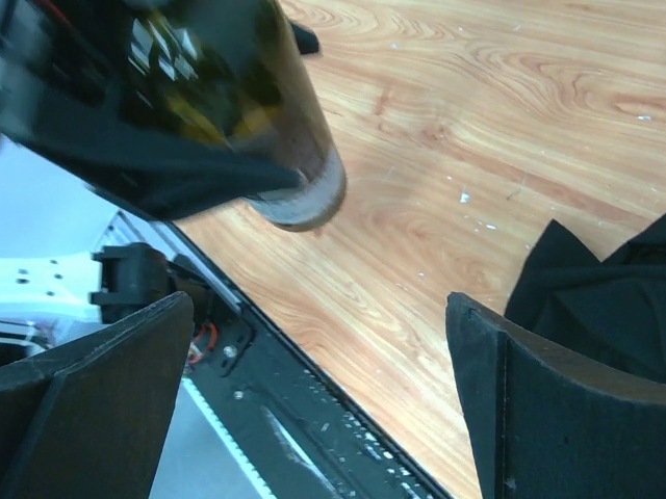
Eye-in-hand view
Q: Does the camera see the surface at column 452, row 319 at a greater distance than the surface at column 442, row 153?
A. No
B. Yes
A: A.
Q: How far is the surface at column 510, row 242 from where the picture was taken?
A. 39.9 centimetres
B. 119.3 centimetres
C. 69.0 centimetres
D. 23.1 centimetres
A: A.
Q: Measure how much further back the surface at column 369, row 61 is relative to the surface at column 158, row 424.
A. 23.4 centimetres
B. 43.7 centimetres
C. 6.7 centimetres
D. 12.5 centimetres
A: B.
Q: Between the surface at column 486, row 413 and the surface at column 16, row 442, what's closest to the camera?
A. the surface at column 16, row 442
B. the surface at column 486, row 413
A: A.
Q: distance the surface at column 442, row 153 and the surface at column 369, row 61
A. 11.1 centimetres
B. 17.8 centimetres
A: B.
